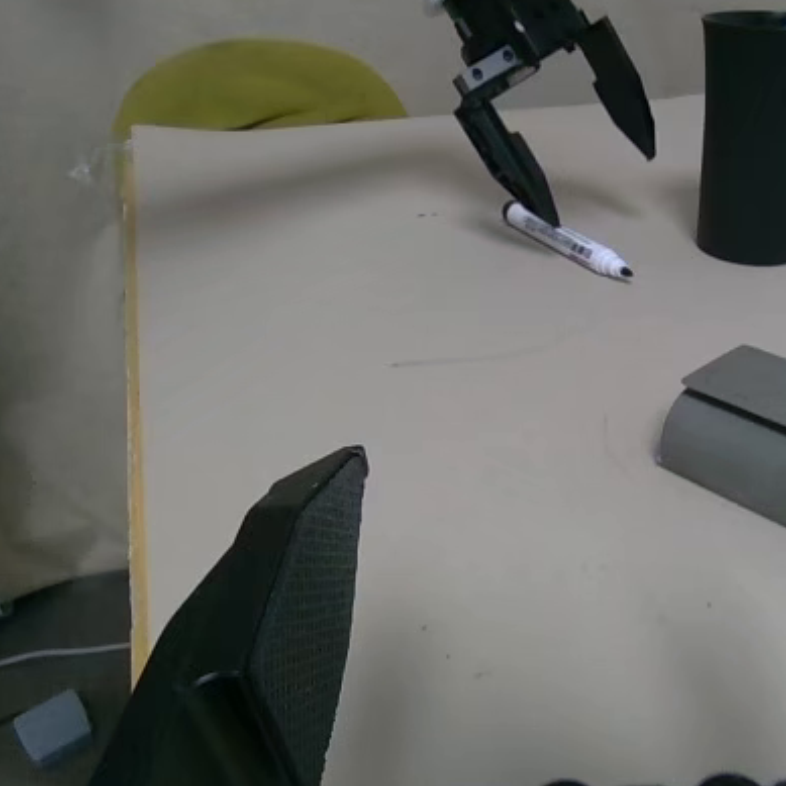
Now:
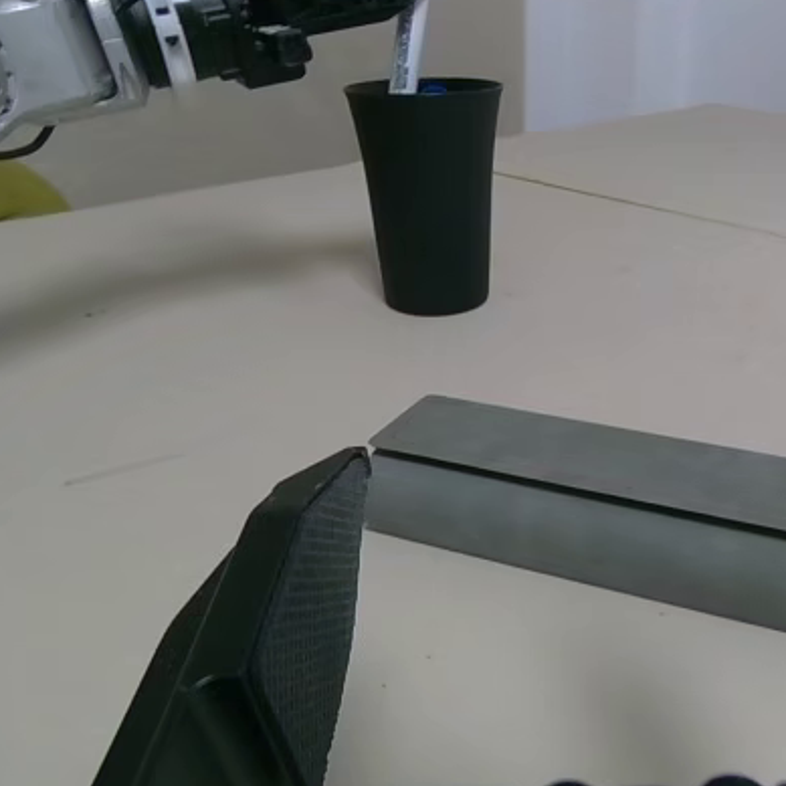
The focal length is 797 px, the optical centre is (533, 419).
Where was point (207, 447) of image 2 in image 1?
[516, 356]
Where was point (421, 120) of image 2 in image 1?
[777, 56]
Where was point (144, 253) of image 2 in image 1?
[474, 165]
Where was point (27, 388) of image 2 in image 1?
[368, 275]
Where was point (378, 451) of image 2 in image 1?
[692, 391]
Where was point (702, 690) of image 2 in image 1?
out of view
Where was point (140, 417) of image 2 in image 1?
[460, 317]
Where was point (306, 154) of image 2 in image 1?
hidden
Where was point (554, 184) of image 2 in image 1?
out of view
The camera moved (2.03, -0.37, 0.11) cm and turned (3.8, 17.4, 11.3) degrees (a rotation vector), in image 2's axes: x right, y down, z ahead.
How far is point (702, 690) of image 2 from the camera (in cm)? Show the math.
Match in image 1: out of view, so can't triangulate
Depth ~ 21.2 cm
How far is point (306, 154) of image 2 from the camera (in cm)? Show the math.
Match in image 1: hidden, so can't triangulate
Depth ~ 118.6 cm
